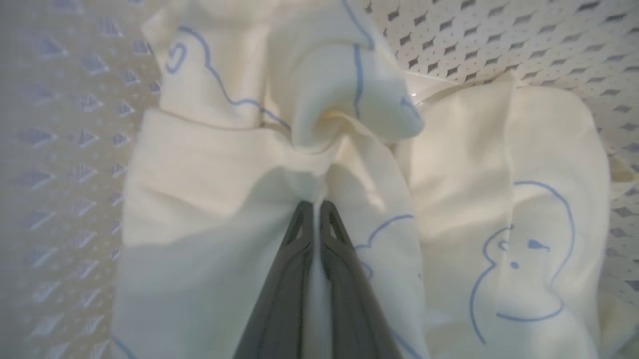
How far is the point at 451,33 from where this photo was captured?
10.5 cm

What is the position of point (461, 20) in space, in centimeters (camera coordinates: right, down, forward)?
(5.8, -6.3, 9.7)

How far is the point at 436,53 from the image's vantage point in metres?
0.12

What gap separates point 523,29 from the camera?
0.09 meters

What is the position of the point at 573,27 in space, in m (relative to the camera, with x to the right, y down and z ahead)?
(0.094, -0.055, 0.083)

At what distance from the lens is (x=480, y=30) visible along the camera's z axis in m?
0.10

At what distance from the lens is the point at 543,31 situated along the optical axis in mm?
91

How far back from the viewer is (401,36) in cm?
11.3

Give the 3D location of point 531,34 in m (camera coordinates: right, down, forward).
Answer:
(0.086, -0.057, 0.094)

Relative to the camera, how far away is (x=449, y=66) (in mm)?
127

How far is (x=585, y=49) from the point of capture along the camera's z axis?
0.09 metres

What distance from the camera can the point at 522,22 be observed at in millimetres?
90
